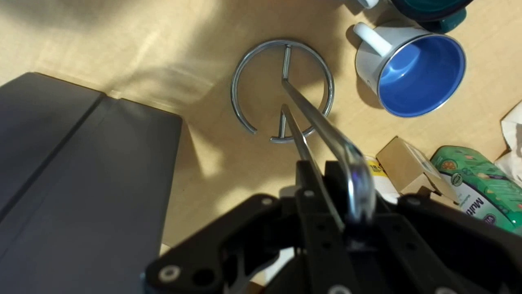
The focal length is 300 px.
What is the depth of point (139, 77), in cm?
38.8
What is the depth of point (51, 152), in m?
0.27
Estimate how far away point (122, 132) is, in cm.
33.6
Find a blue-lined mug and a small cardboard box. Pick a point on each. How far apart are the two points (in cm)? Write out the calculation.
Blue-lined mug: at (410, 59), depth ≈ 39.5 cm
Small cardboard box: at (416, 178), depth ≈ 41.3 cm
Gap across the image ≈ 15.9 cm
Depth gap = 41.3 − 39.5 = 1.8 cm
Total distance = √(gap across the image² + depth gap²) = √(15.9² + 1.8²) = 16.0 cm
